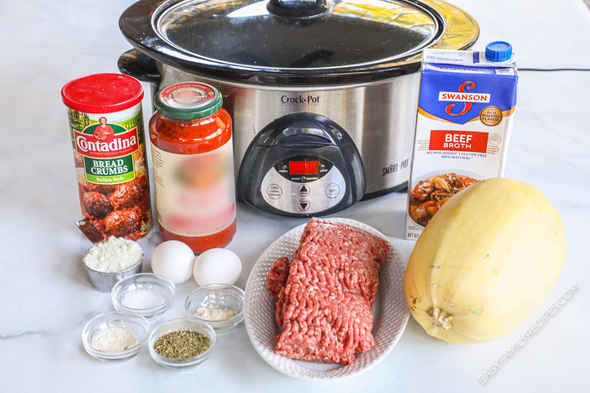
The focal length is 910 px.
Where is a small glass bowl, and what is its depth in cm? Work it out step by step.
Pixel: (185, 327)
Endpoints: (149, 350), (215, 336)
Span in the image = sqrt((215 - 149)**2 + (350 - 336)**2) = 67 px
True span ~ 6.3 cm
Depth = focal length * true span / span in the image = 910 * 6.3 / 67 = 85.6 cm
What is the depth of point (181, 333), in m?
0.856
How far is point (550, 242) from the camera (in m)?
0.823
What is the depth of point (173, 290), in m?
0.910
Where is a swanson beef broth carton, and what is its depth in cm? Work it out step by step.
Pixel: (459, 126)
Endpoints: (416, 237), (491, 43)
Span in the image = sqrt((491 - 416)**2 + (237 - 43)**2) = 208 px
True span ~ 21.1 cm
Depth = focal length * true span / span in the image = 910 * 21.1 / 208 = 92.3 cm
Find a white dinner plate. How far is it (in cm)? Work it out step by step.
Pixel: (381, 311)
Endpoints: (244, 312), (409, 310)
Span in the image = sqrt((409 - 244)**2 + (312 - 310)**2) = 165 px
True span ~ 15.8 cm
Depth = focal length * true span / span in the image = 910 * 15.8 / 165 = 87.1 cm
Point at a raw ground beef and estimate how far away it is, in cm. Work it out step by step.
Pixel: (327, 293)
Endpoints: (309, 360), (345, 225)
Span in the image = sqrt((345 - 309)**2 + (360 - 225)**2) = 140 px
True span ~ 13.0 cm
Depth = focal length * true span / span in the image = 910 * 13.0 / 140 = 84.5 cm
